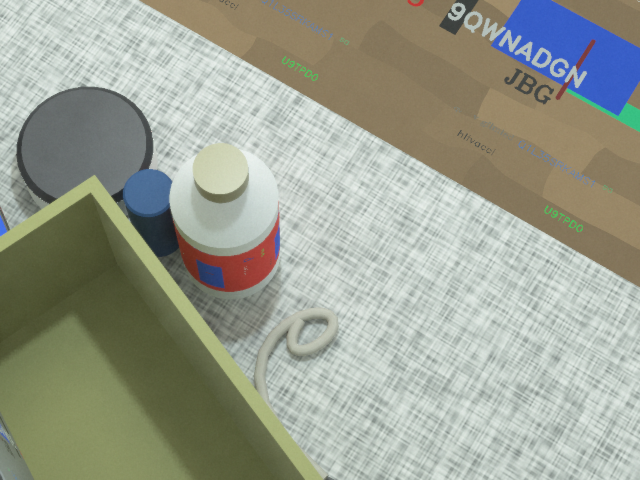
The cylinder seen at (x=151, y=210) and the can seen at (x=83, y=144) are 84mm apart.
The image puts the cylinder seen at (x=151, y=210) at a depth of 797mm.
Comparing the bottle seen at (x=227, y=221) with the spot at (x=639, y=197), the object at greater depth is the spot at (x=639, y=197).
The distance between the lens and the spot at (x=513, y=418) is 830mm.
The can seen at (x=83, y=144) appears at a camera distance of 850mm.
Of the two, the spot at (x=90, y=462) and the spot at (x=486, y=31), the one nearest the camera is the spot at (x=90, y=462).
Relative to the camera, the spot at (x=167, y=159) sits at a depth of 886mm.
